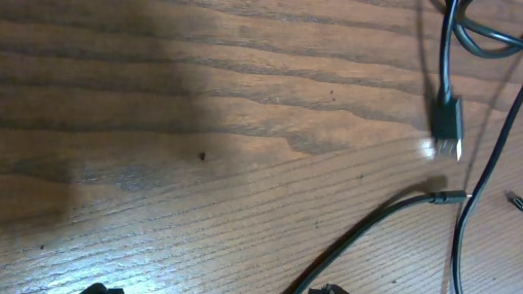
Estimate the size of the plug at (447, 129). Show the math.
Actual size ≈ 3.6 cm
Opposite edges: (447, 101), (447, 155)
Apparent size = 155 − 101 = 54 px
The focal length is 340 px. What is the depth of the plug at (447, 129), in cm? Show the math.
Depth = focal length × actual size / apparent size = 340 × 3.6 / 54 = 22.7 cm
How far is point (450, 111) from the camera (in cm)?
20.5
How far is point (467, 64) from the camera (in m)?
0.21
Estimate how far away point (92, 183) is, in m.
0.12
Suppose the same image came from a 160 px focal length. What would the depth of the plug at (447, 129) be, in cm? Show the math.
Depth = focal length × actual size / apparent size = 160 × 3.6 / 54 = 10.7 cm
